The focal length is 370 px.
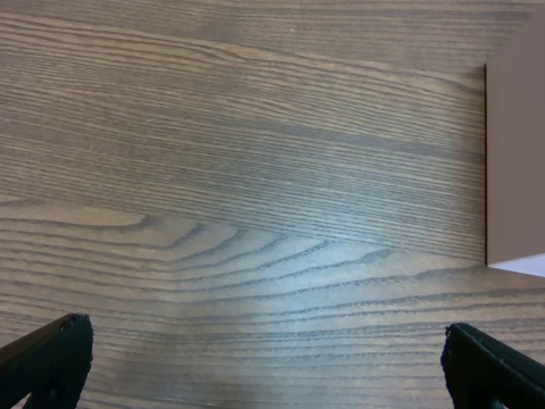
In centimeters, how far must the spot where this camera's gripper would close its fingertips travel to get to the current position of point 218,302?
16.6

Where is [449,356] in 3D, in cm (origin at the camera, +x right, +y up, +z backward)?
(4.5, -3.8, -9.3)

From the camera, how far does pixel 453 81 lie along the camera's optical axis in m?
0.322

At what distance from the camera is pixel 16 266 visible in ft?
0.824

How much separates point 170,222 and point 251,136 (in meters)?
0.091

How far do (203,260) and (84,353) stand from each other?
170 mm

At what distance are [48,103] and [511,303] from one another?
0.384m

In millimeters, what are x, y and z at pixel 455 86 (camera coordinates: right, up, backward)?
(159, 102, -320)

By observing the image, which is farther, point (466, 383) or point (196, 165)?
point (196, 165)

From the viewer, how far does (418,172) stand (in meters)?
0.294

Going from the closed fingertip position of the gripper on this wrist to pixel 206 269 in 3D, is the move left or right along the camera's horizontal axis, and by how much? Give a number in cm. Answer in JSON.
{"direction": "left", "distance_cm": 4.4}

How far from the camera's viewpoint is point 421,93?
31.6cm

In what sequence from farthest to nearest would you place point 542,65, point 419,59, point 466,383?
point 419,59 → point 542,65 → point 466,383

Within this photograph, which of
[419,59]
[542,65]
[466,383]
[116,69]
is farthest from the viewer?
[419,59]

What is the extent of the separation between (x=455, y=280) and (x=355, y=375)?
0.101 metres

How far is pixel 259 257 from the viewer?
26.5 centimetres

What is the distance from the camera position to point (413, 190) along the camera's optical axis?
11.38 inches

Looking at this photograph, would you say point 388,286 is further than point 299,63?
No

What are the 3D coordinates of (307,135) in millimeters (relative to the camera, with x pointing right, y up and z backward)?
(28, 55, -296)

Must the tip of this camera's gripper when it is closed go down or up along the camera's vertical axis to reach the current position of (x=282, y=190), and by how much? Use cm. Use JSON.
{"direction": "up", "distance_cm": 4.5}

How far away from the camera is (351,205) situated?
0.282 m

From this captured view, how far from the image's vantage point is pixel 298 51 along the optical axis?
1.047ft

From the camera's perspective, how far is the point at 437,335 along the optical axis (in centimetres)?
25.8

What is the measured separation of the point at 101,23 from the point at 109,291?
8.98 inches

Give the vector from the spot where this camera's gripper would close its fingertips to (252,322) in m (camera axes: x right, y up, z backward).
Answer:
(-0.011, -0.047, -0.157)

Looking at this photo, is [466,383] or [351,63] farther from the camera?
[351,63]
